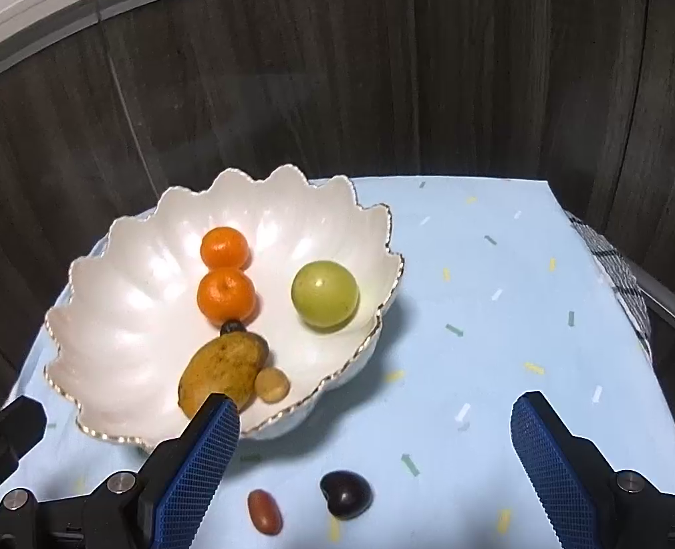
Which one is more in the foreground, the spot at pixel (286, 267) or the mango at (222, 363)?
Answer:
The mango at (222, 363)
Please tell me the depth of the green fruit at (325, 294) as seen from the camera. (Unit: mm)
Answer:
284 millimetres
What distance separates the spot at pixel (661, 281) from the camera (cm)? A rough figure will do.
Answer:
34 centimetres
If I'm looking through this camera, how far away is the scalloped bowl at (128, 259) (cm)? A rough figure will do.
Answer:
36 centimetres
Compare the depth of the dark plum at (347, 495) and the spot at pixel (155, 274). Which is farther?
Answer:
The spot at pixel (155, 274)
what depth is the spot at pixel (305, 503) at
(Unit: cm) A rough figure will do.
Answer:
22 centimetres
